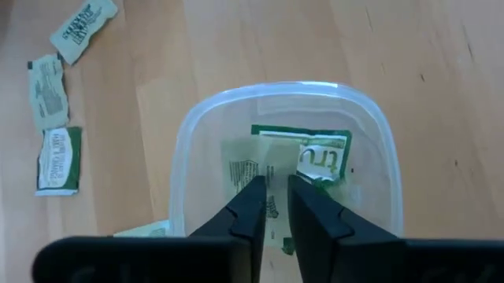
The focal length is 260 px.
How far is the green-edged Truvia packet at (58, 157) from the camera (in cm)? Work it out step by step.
Actual span ≈ 5.1 cm
Endpoints: (56, 195), (61, 127)
Span in the image = √((61 − 56)² + (195 − 127)²) = 68 px
Distance = focal length × actual span / span in the image = 260 × 5.1 / 68 = 19.5 cm
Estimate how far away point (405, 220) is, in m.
0.125
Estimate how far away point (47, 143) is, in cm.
19.7
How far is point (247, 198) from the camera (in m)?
0.081
